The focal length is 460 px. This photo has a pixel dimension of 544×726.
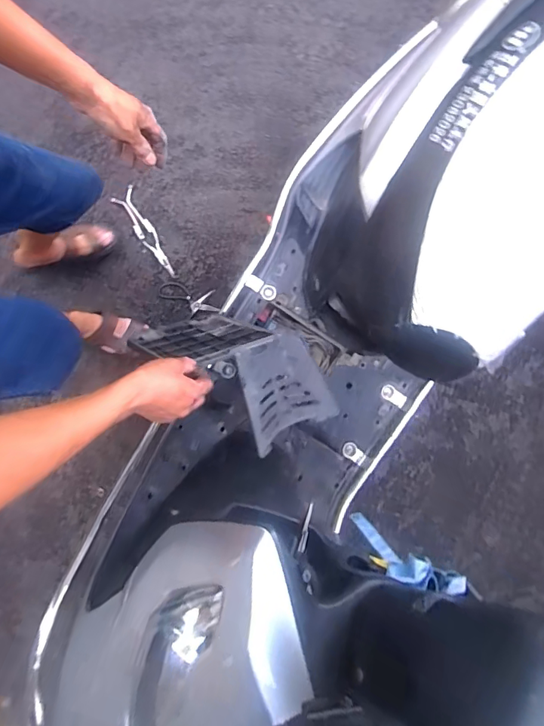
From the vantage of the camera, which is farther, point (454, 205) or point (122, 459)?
point (122, 459)

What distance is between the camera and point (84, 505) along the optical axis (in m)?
1.285

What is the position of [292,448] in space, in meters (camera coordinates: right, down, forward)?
(0.038, 0.162, 1.081)

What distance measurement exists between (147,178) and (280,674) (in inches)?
46.20

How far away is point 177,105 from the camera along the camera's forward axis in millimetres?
1246

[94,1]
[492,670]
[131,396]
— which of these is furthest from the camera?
[94,1]

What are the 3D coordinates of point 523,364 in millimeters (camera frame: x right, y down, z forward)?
(686, -20, 1358)

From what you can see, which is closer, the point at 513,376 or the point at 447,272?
the point at 447,272

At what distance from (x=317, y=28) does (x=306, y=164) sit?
0.762 m

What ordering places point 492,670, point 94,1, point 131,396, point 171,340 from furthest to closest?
point 94,1, point 171,340, point 131,396, point 492,670

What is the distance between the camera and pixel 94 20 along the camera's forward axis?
3.958ft

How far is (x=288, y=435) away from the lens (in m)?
1.086

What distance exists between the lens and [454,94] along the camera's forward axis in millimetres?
638

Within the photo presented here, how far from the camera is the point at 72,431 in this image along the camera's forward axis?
50.5 centimetres

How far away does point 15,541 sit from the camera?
4.146 ft

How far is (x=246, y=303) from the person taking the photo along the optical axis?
1.008 metres

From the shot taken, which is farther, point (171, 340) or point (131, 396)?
point (171, 340)

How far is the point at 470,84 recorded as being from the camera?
61.1cm

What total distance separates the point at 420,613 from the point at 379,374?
649mm

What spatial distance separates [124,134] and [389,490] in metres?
1.136

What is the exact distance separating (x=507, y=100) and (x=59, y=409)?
2.295ft

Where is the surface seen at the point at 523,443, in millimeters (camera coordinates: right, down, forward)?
(661, 183, 1365)

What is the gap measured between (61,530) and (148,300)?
0.599m
